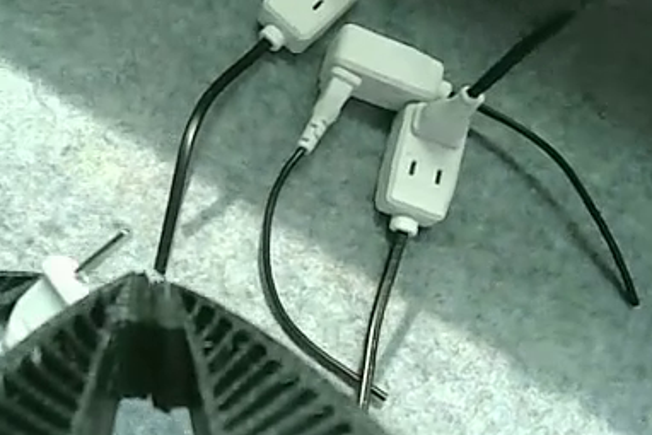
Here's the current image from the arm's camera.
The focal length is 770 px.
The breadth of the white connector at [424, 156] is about 3 cm.
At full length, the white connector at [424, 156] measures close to 6 cm.
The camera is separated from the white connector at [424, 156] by 33 cm.
